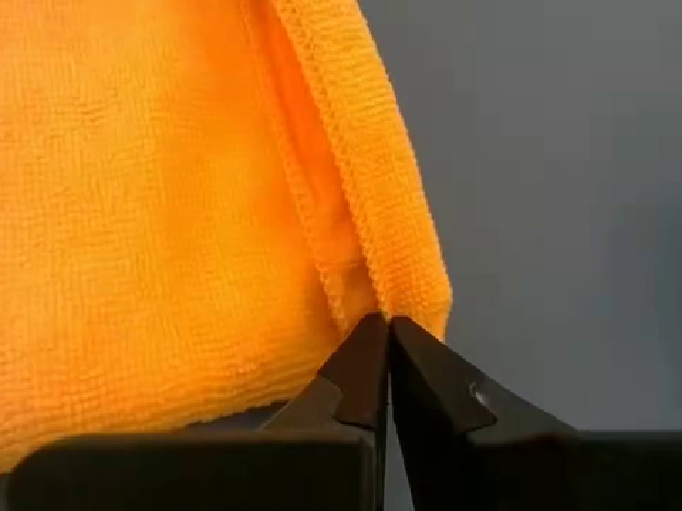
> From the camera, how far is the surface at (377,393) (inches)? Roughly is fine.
3in
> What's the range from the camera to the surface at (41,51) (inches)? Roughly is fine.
4in
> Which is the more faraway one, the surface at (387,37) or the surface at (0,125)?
the surface at (387,37)
